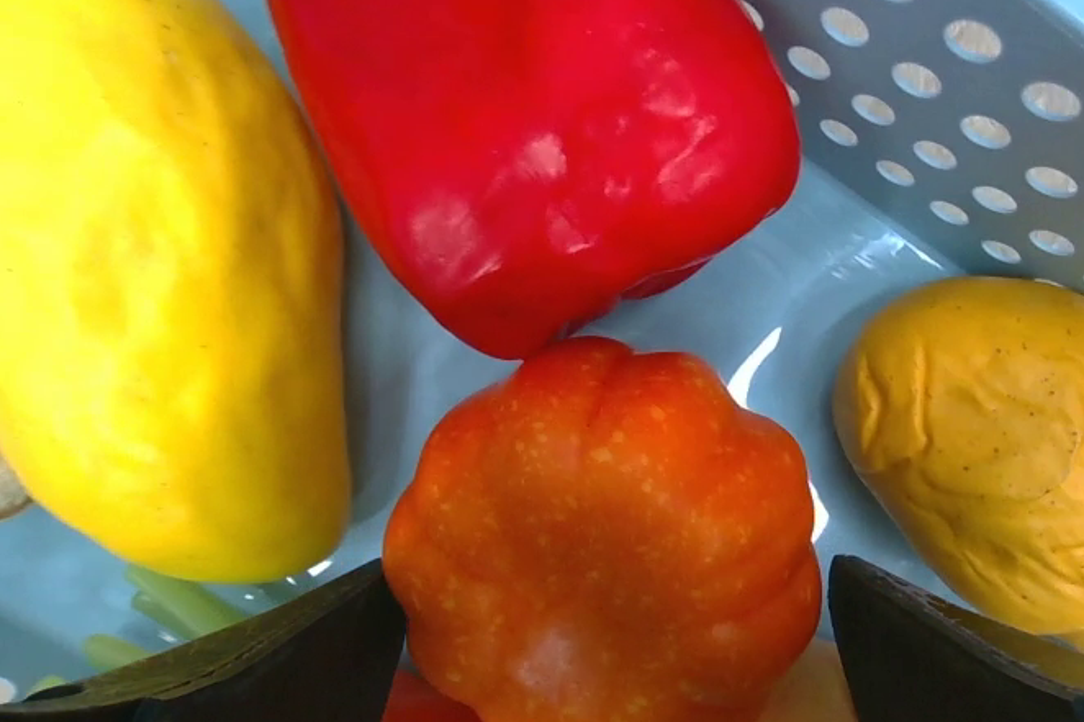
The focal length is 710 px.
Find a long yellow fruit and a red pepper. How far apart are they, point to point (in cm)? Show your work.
Long yellow fruit: at (135, 277), depth ≈ 11.0 cm
Red pepper: at (536, 146), depth ≈ 10.0 cm
Difference across the image ≈ 6.6 cm
Depth difference = 11.0 − 10.0 = 1.0 cm
Total distance = √(difference across the image² + depth difference²) = √(6.6² + 1.0²) = 6.7 cm
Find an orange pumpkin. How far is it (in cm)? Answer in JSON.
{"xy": [609, 547], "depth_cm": 10.5}
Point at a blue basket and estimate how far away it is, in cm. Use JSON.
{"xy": [1068, 146], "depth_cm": 11.0}
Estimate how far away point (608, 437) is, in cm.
10.3
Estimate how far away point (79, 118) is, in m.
0.10
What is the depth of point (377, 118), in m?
0.10
